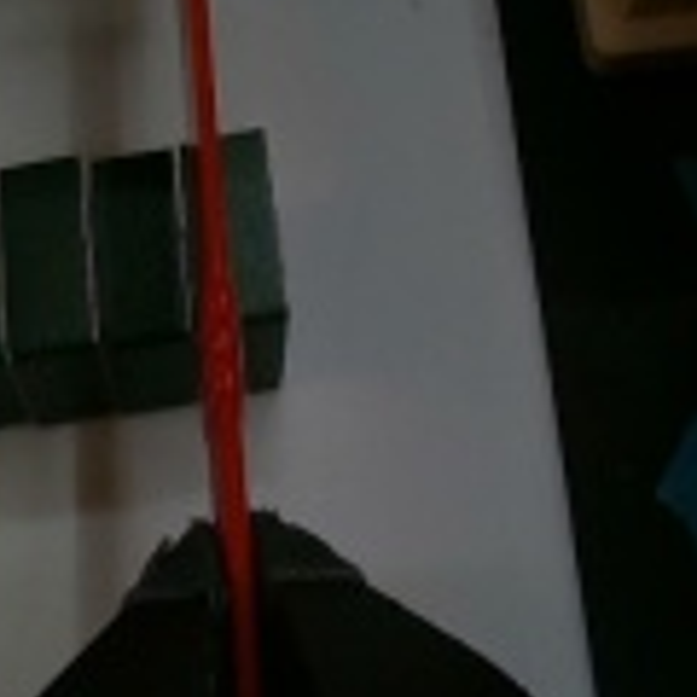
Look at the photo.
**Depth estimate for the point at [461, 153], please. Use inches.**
11

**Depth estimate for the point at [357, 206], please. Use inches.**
10

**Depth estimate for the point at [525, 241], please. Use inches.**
11

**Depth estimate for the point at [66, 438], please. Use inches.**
9

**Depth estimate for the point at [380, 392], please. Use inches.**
10

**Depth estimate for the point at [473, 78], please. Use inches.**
11

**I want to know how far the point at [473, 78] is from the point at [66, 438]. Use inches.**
6

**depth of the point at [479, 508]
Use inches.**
10

